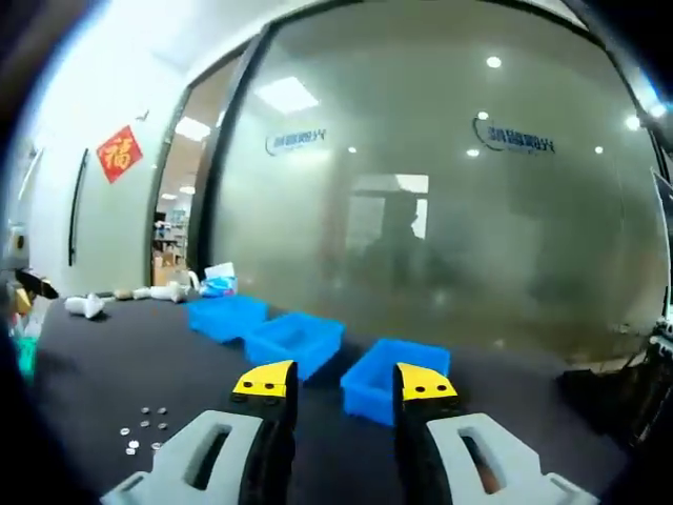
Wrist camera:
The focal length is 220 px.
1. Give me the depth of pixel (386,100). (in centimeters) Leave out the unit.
50.2
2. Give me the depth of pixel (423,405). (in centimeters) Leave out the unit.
6.7
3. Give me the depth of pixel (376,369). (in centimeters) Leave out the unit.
31.8
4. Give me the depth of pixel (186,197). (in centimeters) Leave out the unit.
124.8
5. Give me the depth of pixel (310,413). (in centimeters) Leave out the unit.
22.0
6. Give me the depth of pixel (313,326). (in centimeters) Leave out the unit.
42.7
